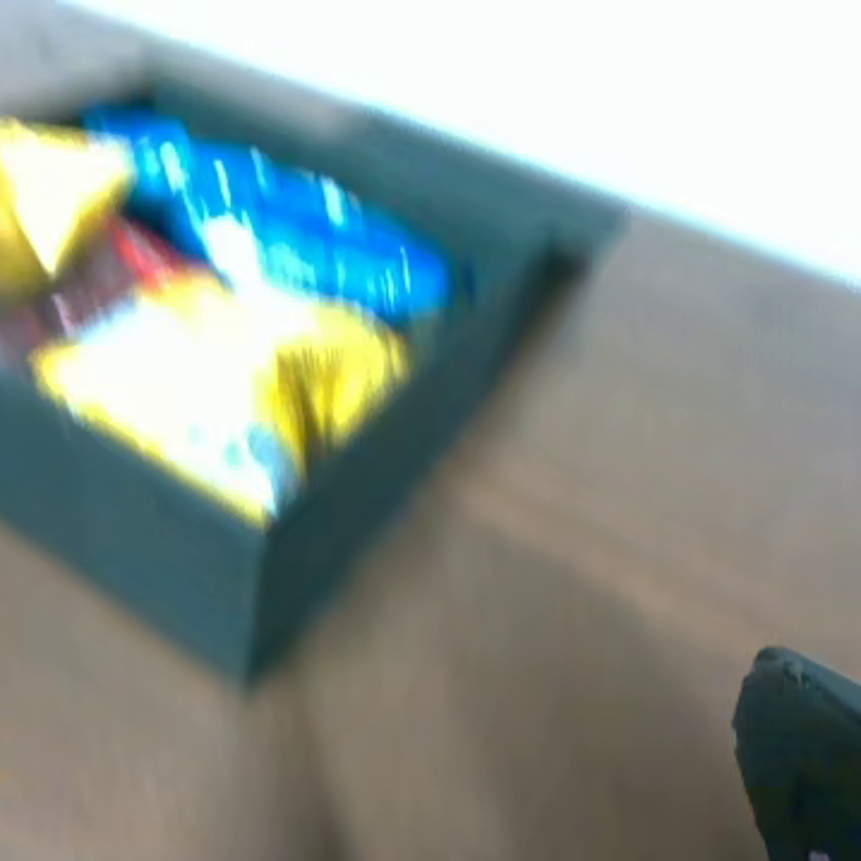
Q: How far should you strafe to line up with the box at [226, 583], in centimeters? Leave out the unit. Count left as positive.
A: +3.3
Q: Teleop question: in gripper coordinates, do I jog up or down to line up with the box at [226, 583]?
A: down
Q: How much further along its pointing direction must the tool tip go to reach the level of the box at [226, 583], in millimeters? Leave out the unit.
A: 92
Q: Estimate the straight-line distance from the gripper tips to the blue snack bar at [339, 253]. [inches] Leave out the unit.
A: 9.3
